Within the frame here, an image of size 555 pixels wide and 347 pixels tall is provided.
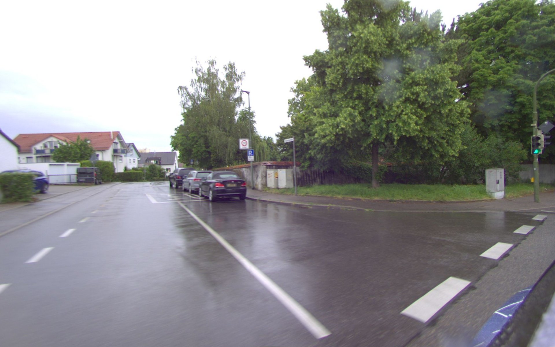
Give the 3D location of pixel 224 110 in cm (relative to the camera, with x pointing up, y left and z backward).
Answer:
(712, 607, -3552)

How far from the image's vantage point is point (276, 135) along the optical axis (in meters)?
18.6

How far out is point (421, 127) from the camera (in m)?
12.0

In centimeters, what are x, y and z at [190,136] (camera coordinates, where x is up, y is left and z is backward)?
(449, 1159, -3985)

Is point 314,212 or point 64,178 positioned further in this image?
point 64,178

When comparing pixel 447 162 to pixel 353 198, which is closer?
pixel 353 198

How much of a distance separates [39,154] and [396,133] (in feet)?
212

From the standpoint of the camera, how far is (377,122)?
1187 centimetres

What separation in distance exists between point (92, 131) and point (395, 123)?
65732 millimetres

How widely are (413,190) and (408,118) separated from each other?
433 cm

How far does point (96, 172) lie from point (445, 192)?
107ft

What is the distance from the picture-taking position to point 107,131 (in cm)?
6203

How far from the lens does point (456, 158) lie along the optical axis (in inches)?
654

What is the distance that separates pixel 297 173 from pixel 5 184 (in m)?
14.4

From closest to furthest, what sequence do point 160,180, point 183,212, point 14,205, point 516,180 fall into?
point 183,212 → point 14,205 → point 516,180 → point 160,180

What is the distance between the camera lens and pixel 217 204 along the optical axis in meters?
13.0

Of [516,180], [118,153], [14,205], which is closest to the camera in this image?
[14,205]

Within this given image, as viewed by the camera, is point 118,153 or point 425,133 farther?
point 118,153

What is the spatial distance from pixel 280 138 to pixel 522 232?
44.6 ft

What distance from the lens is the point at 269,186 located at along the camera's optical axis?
55.5 ft

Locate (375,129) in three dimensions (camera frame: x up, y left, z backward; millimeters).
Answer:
(1586, -4164, -11755)

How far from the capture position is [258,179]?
17.8 metres

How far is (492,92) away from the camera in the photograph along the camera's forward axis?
21.9 m
